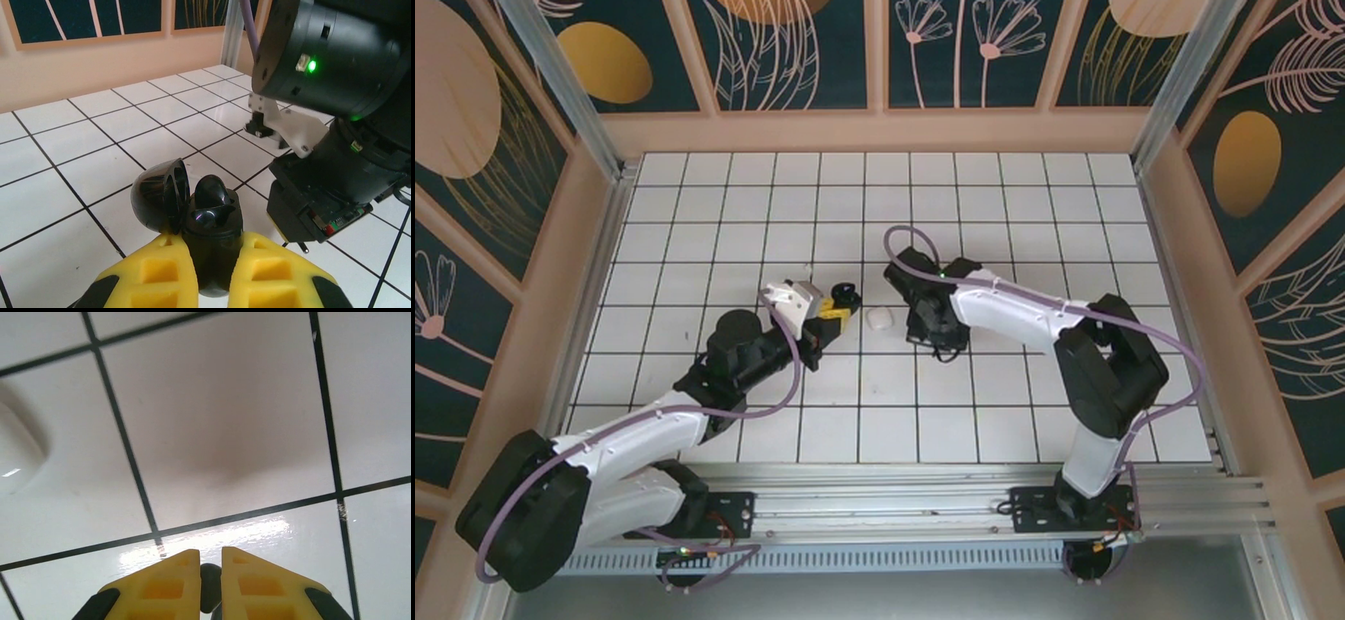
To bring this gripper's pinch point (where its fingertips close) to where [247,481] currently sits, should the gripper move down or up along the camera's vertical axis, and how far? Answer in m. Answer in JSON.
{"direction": "up", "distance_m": 0.028}

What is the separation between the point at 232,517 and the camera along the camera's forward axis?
13.6 centimetres

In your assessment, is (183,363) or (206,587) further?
(183,363)

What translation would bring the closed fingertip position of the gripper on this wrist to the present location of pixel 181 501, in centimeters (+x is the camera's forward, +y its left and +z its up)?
(4.2, 1.4, 1.7)

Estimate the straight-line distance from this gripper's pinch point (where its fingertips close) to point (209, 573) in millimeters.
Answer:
8

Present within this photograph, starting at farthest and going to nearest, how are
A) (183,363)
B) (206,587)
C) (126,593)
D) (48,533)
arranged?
(48,533) > (183,363) > (206,587) > (126,593)

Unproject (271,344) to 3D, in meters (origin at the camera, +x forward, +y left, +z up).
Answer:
(0.115, -0.030, 0.057)

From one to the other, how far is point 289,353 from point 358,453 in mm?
60

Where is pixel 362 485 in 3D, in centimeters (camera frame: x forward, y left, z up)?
(12.9, -8.0, -0.9)

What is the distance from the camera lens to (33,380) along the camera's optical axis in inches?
4.83

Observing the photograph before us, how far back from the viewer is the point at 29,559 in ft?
0.480

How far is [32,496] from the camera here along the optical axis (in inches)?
5.39

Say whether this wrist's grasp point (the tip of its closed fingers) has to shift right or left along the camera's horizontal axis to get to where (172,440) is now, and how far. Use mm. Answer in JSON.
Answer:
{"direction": "left", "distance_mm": 19}

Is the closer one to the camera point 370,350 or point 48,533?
point 370,350

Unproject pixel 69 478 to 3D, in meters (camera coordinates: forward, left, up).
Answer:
(0.134, 0.072, -0.005)

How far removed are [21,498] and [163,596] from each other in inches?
4.43

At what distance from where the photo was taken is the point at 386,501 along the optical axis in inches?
5.14

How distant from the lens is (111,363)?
120 mm

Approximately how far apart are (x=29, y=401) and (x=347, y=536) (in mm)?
179

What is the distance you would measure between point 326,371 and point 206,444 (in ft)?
0.217

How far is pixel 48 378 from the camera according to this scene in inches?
4.81

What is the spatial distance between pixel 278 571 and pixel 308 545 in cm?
7.8

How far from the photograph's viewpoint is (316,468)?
0.420 ft

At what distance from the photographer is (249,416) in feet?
0.404

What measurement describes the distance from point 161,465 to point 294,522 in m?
0.077

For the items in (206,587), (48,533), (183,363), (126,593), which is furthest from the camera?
(48,533)
